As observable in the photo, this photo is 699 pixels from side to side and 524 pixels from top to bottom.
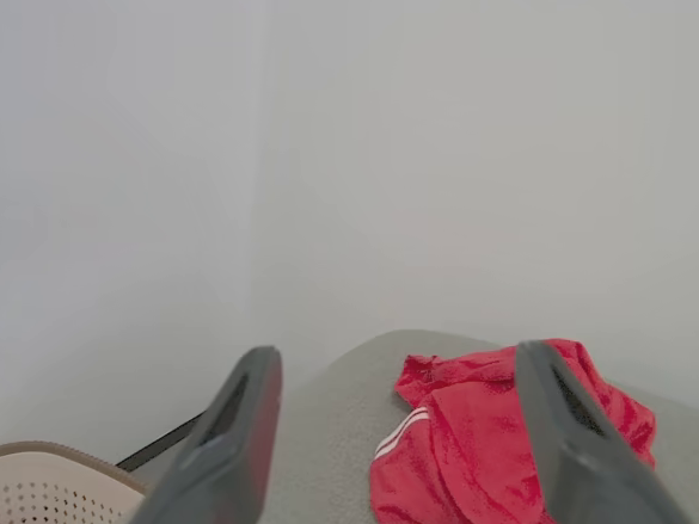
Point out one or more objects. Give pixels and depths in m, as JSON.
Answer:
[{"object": "bunched garment", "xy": [476, 457], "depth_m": 0.319}]

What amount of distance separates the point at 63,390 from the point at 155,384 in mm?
151

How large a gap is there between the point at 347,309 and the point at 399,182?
0.209m

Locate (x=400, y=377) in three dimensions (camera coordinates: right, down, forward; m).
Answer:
(0.042, 0.095, 0.478)

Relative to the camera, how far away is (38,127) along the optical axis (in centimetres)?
61.4

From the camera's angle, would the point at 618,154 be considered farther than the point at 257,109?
No

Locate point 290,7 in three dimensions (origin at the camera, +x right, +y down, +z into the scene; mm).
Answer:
(-77, -338, 795)

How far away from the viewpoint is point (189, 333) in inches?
34.90

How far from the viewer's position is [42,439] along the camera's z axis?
0.722 metres

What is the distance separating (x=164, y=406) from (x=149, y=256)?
24.5cm

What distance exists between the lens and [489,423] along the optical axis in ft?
1.073

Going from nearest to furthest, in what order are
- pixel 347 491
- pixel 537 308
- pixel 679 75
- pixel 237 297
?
1. pixel 347 491
2. pixel 679 75
3. pixel 537 308
4. pixel 237 297

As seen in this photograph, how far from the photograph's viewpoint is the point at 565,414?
0.262 feet

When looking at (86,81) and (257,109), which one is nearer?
(86,81)

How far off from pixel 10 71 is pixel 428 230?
48.2 cm

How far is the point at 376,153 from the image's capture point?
2.560ft

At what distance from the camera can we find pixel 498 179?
70.4 cm

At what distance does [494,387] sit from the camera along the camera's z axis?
35.1 cm
